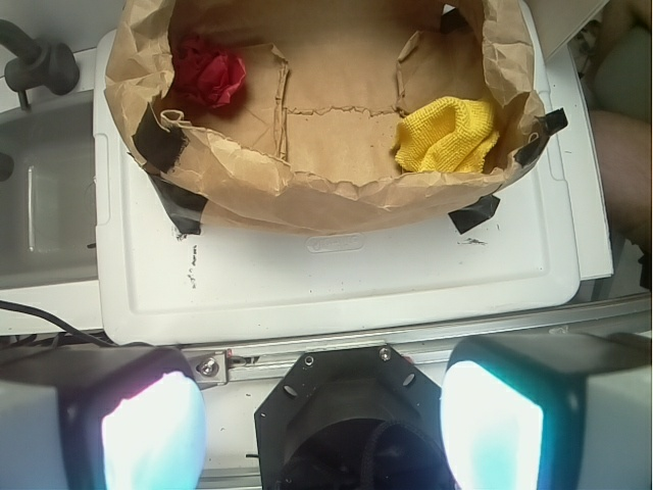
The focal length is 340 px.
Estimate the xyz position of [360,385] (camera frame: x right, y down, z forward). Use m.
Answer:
(0.036, 0.097, 0.241)

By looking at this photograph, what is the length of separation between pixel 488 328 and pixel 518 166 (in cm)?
16.0

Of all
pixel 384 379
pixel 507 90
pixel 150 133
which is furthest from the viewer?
pixel 384 379

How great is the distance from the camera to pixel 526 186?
280mm

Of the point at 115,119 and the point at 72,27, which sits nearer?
the point at 115,119

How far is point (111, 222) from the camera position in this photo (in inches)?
11.04

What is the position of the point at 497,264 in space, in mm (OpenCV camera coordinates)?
(156, 12, 276)

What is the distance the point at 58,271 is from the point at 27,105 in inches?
6.76

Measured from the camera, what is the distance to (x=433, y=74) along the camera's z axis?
28.1cm

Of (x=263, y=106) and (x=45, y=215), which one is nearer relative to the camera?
(x=263, y=106)

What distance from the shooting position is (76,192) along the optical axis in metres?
0.343

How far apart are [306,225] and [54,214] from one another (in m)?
0.318

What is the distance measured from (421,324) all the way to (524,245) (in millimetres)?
111

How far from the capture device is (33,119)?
32.0cm

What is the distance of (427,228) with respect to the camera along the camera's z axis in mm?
279

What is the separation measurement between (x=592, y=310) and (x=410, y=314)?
0.165 m

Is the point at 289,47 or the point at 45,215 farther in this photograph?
the point at 45,215

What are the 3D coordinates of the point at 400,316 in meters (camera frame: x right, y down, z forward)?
(0.073, 0.054, 0.272)

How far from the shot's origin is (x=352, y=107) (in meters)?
0.287

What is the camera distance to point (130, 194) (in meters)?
0.284

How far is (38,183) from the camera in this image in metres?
0.347

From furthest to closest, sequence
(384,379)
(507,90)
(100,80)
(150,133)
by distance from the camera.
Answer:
(100,80) → (384,379) → (507,90) → (150,133)

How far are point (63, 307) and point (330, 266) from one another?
24.9 cm
